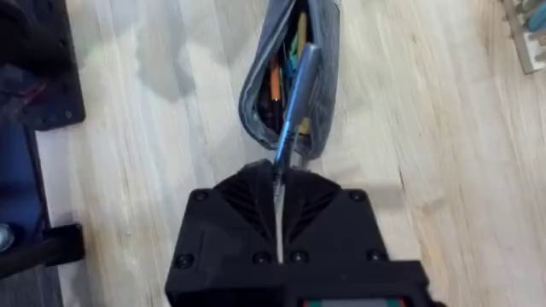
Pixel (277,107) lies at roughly 36 cm from the camera.
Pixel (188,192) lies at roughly 40 cm from the camera.
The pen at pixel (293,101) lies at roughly 18 cm from the camera.
